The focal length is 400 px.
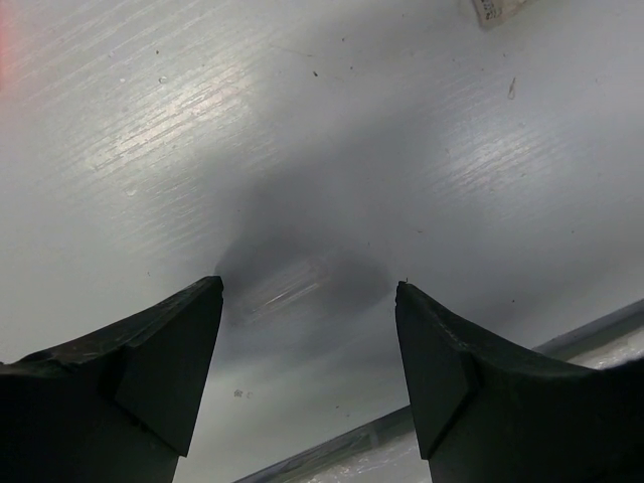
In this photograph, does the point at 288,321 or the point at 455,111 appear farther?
the point at 288,321

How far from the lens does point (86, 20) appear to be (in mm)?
118

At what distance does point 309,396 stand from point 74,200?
4.81 inches

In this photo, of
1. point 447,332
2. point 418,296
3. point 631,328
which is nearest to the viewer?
point 447,332

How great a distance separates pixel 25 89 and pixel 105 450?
11.5cm

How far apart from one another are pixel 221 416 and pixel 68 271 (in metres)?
0.088

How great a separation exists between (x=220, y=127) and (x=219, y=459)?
5.94 inches

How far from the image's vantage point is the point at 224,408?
0.572 ft

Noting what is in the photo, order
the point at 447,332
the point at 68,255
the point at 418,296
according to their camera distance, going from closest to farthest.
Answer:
the point at 447,332, the point at 418,296, the point at 68,255

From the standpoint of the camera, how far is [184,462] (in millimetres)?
184

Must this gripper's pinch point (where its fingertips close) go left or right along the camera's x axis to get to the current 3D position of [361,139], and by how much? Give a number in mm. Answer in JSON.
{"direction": "right", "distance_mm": 20}

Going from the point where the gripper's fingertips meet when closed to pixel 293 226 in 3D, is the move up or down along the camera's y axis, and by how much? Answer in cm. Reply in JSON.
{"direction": "up", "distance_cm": 2.3}

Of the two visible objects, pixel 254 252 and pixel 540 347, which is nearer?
pixel 254 252

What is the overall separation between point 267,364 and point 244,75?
0.113 meters

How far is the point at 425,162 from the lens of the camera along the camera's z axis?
0.463 feet

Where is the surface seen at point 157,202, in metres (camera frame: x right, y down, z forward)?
(-0.058, -0.015, 0.140)

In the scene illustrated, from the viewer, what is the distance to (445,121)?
0.136m

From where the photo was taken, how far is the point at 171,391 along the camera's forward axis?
0.103m

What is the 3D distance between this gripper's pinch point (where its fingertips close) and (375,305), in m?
0.031

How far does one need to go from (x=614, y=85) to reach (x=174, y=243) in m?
0.166

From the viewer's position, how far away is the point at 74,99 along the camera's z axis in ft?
0.413

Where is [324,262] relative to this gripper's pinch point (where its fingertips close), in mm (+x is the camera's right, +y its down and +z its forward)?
(7, -10, 3)

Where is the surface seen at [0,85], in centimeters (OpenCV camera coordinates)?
(-10.1, -5.0, 12.3)

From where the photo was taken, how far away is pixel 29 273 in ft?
0.477

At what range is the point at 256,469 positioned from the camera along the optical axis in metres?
0.189

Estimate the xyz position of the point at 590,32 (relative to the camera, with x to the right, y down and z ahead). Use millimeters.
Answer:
(89, -70, 129)

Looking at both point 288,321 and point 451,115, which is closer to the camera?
point 451,115
